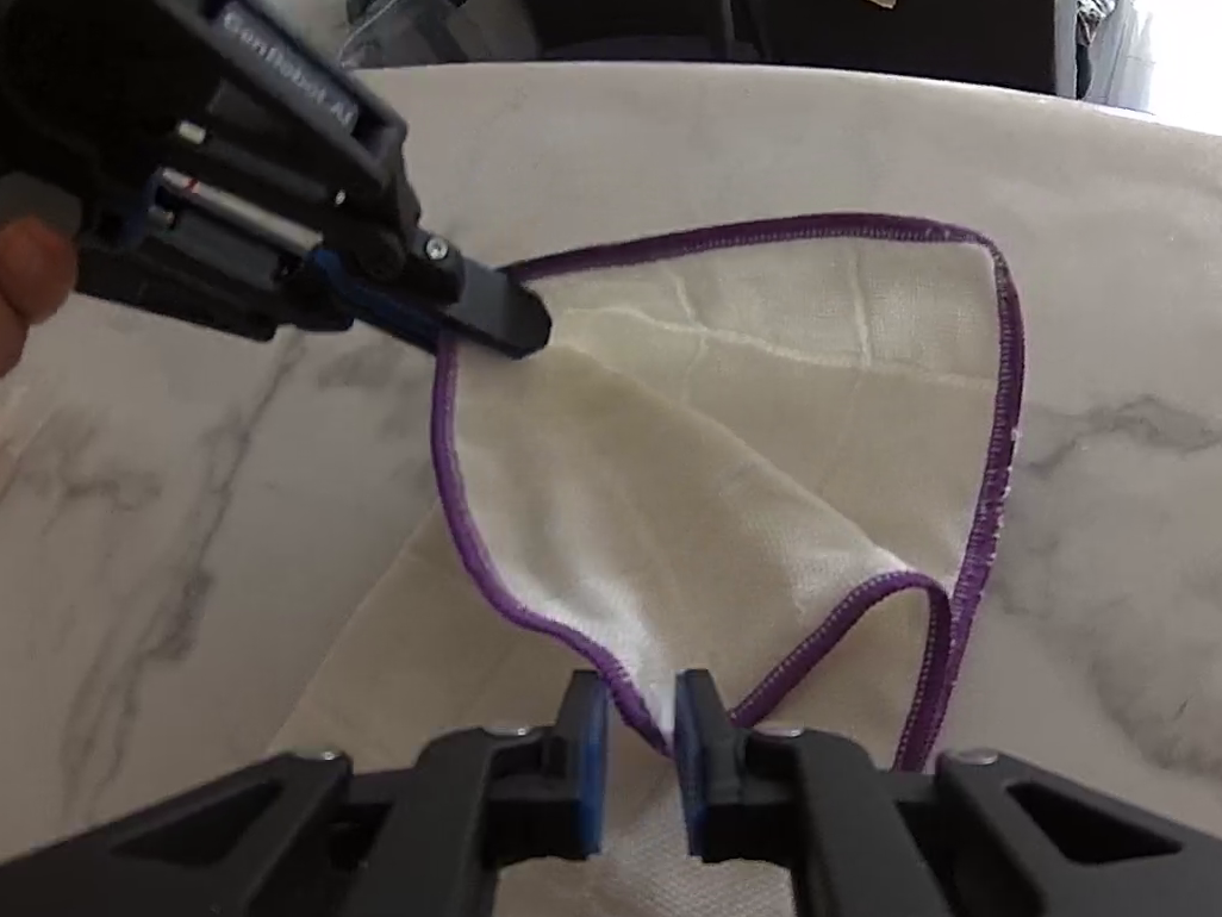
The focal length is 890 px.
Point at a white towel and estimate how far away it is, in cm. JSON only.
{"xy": [749, 466], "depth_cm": 20.0}
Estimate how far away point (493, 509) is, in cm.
20.2
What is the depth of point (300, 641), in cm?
23.5
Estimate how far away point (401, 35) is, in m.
0.936
